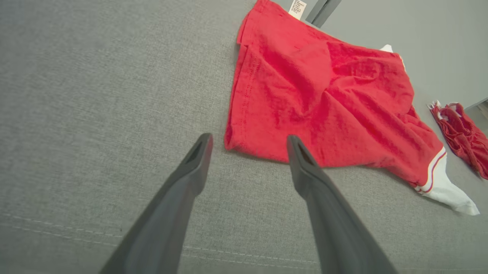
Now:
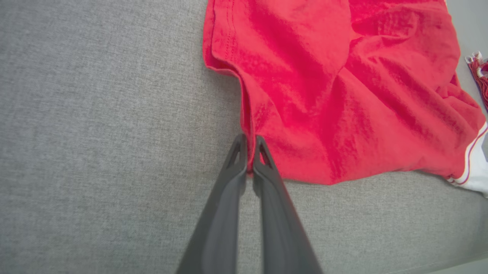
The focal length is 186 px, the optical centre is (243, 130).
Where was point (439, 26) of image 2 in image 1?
[395, 73]
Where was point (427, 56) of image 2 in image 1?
[388, 93]
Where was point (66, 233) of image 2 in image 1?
[125, 172]
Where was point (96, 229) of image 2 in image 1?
[147, 173]
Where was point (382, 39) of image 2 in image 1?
[354, 78]
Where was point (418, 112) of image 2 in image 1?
[383, 129]
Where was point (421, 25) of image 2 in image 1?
[382, 71]
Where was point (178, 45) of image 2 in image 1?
[216, 64]
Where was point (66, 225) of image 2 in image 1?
[126, 166]
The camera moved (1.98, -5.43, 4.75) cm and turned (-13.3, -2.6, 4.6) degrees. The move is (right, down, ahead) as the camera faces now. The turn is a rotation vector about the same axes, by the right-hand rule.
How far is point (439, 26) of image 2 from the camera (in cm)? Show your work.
In image 1: (395, 73)
Lens distortion: too large to triangulate
Depth ≈ 19.5 cm
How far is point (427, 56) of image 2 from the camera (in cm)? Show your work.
In image 1: (388, 93)
Lens distortion: too large to triangulate
Depth ≈ 20.4 cm
